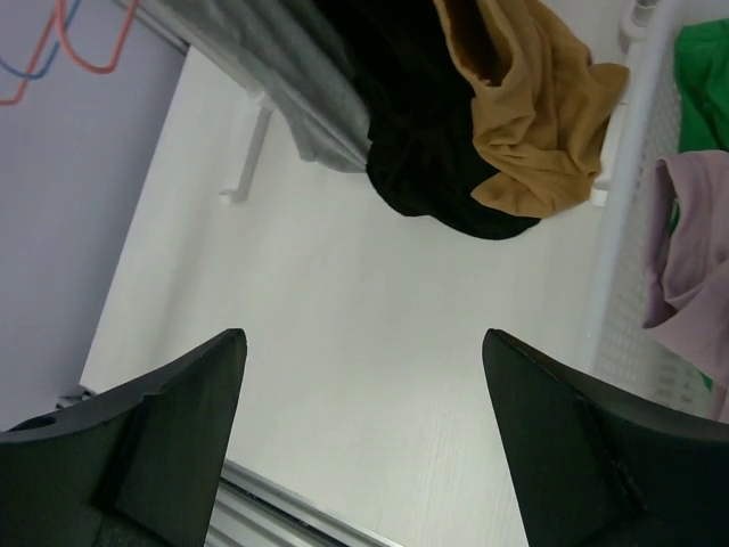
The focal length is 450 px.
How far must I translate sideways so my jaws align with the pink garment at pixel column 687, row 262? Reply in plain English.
Centering the tool tip on the pink garment at pixel column 687, row 262 calls for a sideways translation of 219 mm right.
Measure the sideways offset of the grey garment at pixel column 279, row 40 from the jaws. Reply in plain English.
Compared with the fingertips, the grey garment at pixel column 279, row 40 sits off to the side by 75 mm left.
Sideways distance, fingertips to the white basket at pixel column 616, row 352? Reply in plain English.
The horizontal offset in the image from the tool tip to the white basket at pixel column 616, row 352 is 171 mm right.
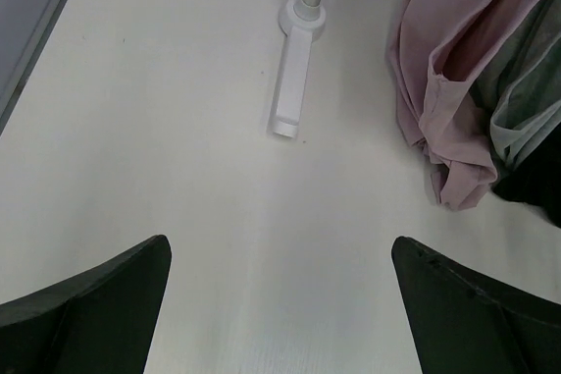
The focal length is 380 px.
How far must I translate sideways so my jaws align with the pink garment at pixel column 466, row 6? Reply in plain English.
Centering the tool tip on the pink garment at pixel column 466, row 6 calls for a sideways translation of 153 mm right.
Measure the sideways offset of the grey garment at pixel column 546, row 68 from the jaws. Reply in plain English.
Compared with the fingertips, the grey garment at pixel column 546, row 68 sits off to the side by 258 mm right.
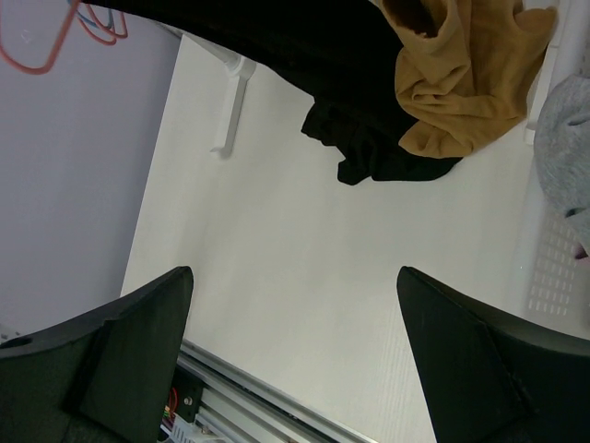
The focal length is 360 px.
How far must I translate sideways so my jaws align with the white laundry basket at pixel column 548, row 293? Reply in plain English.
Centering the tool tip on the white laundry basket at pixel column 548, row 293 calls for a sideways translation of 192 mm right.
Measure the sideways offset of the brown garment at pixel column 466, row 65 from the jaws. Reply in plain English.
Compared with the fingertips, the brown garment at pixel column 466, row 65 sits off to the side by 150 mm right.
